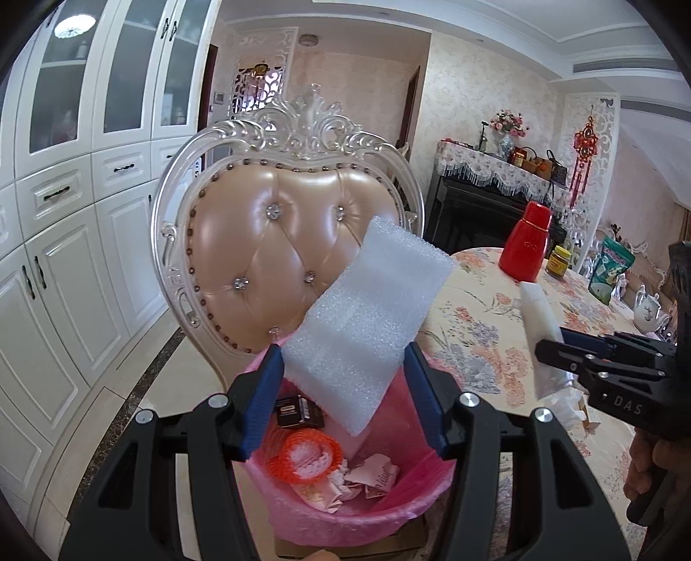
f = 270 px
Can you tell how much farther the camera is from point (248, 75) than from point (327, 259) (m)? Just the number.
1.848
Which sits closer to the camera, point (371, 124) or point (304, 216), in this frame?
point (304, 216)
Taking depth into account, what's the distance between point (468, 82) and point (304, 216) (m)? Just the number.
2.847
